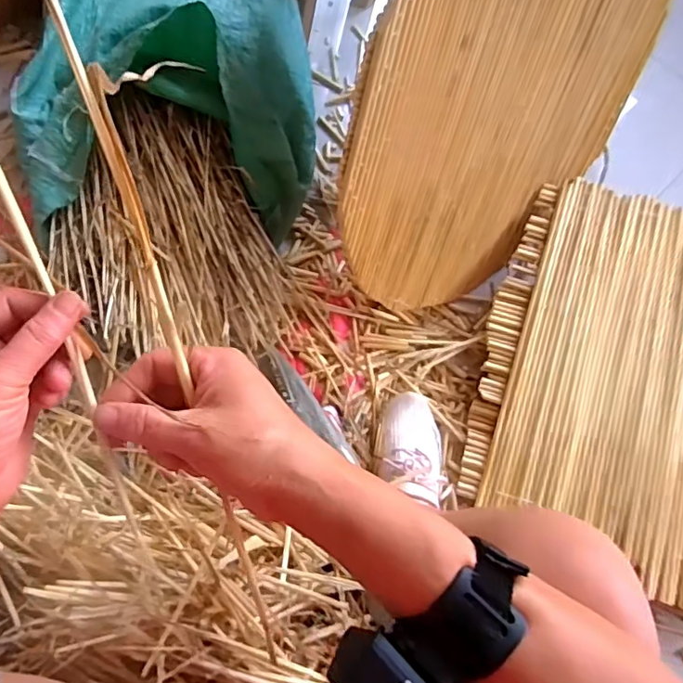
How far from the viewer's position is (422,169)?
2.099 ft

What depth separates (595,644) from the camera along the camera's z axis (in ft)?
0.926

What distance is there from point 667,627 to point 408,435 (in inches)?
16.90

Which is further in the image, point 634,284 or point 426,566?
point 634,284

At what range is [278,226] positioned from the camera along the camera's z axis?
0.810 m

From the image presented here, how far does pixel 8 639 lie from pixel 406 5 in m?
0.696

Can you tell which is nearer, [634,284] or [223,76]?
[223,76]

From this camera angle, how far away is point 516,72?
0.657m

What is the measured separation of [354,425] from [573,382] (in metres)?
0.316

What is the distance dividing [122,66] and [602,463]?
86.3 centimetres

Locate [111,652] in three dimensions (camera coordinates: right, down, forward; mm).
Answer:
(-221, 295, 508)

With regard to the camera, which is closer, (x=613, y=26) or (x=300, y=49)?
(x=613, y=26)

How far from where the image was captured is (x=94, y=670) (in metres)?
0.501

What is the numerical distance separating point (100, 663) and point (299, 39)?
881mm

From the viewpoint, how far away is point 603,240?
877 millimetres

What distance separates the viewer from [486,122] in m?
0.674

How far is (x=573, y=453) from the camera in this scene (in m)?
0.833

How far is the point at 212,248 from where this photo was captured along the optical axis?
29.78 inches

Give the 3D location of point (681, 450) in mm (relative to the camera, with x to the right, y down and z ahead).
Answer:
(451, 145, 851)

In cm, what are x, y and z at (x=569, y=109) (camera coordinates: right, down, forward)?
(30.0, -31.8, 79.7)

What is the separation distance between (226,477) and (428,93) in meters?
0.460

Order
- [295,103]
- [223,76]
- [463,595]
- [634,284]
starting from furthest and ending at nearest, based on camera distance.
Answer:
[634,284]
[295,103]
[223,76]
[463,595]

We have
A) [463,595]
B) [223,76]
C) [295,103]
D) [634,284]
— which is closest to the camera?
[463,595]
